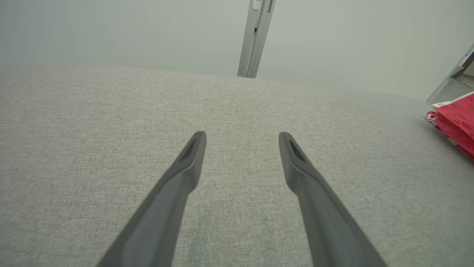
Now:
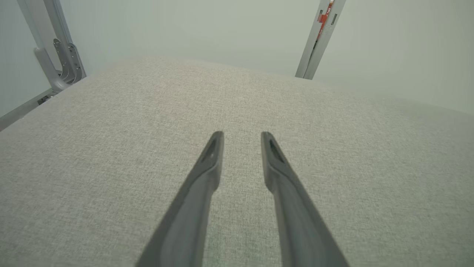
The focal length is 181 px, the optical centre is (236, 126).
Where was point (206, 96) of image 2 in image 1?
[82, 127]
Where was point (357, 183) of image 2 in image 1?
[296, 239]
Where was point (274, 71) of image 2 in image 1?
[215, 67]
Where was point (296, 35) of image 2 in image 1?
[232, 25]
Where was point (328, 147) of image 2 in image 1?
[258, 183]
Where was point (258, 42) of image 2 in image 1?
[190, 35]
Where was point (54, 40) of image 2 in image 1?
out of view
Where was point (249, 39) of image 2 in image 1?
[178, 32]
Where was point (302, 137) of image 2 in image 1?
[223, 173]
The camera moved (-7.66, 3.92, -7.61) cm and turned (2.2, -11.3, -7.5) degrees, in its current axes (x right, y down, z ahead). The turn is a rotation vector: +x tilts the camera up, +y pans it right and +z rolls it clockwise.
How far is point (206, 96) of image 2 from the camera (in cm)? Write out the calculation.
Match in image 1: (82, 127)
Lens distortion: small
With the camera's turn undone = (82, 127) rotated by (-2.2, 11.3, 7.5) degrees = (136, 118)
Parallax in x = 136 - 206 = -70 px
Pixels from centre = 136 - 236 = -100 px
Depth = (focal length * move right - pixels from centre * move ahead) / parallax = (181 * (-7.66) - (-100) * (-7.61)) / (-70) = (-1386.46 - 761) / (-70) = -2147.46 / (-70) = 30.7 cm
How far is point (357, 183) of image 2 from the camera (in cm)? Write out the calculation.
Match in image 1: (296, 239)
Lens distortion: small
With the camera's turn undone = (296, 239) rotated by (-2.2, 11.3, 7.5) degrees = (323, 269)
Parallax in y = 269 - 183 = 86 px
Pixels from centre = 269 - 126 = 143 px
Depth = (focal length * move down - pixels from centre * move ahead) / parallax = (181 * 3.92 - 143 * (-7.61)) / 86 = (709.52 - (-1088.23)) / 86 = 1797.75 / 86 = 20.9 cm
